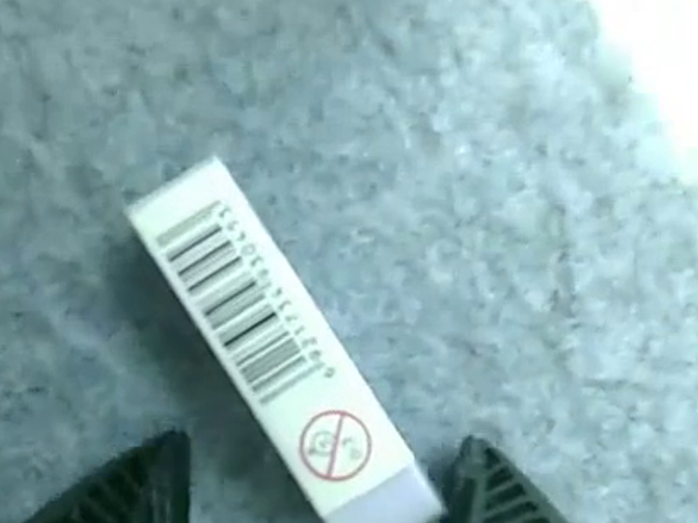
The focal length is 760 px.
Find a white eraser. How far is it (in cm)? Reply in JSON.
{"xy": [275, 354], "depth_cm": 10.7}
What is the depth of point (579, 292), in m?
0.126
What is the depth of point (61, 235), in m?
0.122
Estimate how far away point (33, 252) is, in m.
0.121
